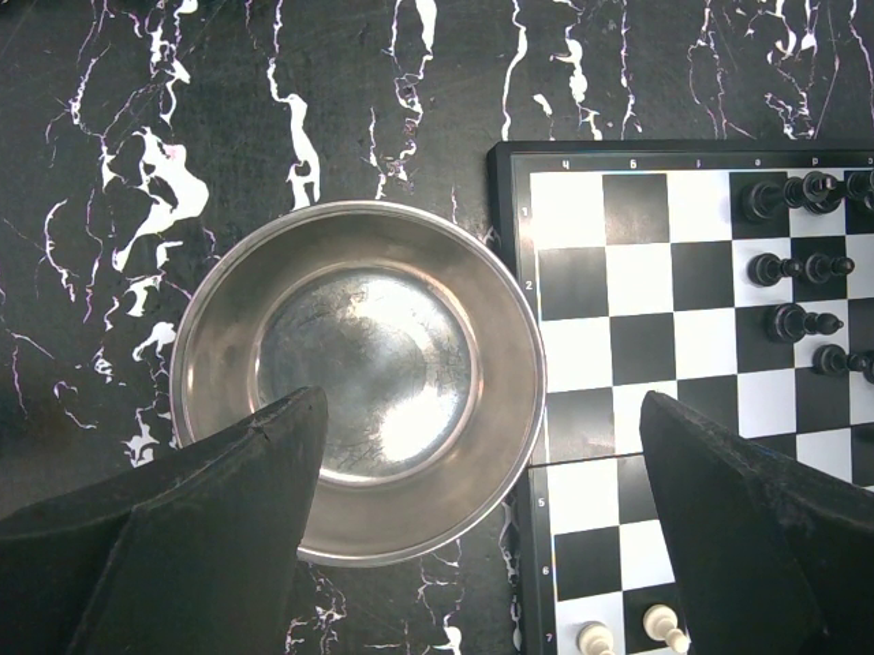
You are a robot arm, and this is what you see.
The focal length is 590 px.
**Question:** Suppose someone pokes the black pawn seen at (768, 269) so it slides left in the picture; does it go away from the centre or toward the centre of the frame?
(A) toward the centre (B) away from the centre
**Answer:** A

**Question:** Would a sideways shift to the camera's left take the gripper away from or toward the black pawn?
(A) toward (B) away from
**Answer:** B

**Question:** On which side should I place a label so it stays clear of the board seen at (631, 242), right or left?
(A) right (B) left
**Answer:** B

